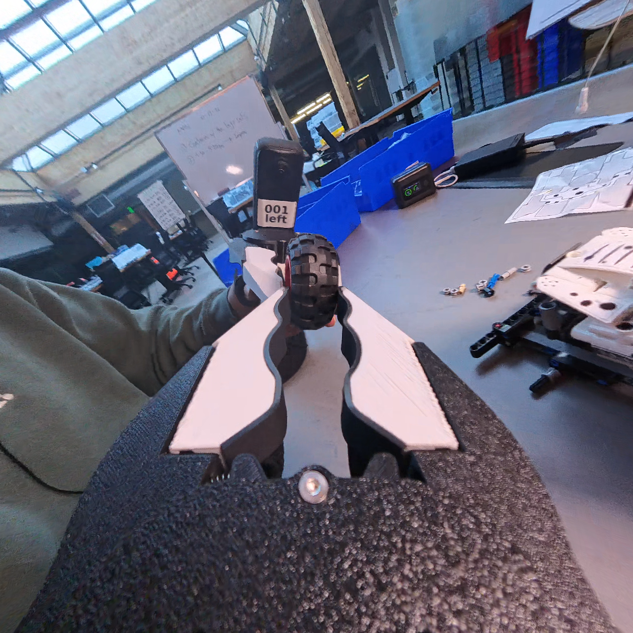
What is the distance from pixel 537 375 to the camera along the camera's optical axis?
17.9 centimetres

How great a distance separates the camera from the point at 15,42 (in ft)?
12.447

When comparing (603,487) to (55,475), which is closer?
(603,487)

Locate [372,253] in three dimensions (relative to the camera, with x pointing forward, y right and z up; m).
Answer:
(0.458, 0.096, 0.109)

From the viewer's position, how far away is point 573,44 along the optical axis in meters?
3.121

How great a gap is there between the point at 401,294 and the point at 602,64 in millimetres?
4809

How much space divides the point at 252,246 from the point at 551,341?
235 millimetres

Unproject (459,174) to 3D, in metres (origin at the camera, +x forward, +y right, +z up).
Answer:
(0.523, 0.281, 0.279)

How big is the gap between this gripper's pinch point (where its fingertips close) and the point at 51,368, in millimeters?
304

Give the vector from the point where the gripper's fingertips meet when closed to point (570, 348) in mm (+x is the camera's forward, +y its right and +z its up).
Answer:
(15, 160, -35)

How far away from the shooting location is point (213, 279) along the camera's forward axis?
426.2 centimetres

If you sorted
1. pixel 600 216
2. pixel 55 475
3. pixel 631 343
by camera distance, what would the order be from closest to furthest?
pixel 631 343 → pixel 55 475 → pixel 600 216

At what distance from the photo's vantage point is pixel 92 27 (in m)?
4.069

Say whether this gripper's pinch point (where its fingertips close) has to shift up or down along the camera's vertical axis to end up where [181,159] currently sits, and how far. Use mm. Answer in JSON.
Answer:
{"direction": "up", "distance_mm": 1253}

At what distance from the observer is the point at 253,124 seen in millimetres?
2200

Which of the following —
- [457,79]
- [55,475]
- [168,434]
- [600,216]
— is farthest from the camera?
[457,79]

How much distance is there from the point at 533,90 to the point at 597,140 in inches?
197.45

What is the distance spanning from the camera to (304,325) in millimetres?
143

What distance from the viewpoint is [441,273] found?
0.319 meters

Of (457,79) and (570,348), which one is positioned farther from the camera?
(457,79)

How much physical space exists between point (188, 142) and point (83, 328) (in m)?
2.375

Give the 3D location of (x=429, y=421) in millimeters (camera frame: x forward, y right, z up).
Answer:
(68, 29, -27)

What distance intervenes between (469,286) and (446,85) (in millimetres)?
6270

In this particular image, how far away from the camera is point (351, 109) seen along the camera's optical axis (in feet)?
16.042

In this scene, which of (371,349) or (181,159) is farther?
(181,159)

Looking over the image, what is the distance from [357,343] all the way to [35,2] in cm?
663.1

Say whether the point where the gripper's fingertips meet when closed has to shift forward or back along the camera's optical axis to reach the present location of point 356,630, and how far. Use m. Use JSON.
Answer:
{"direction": "back", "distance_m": 0.116}
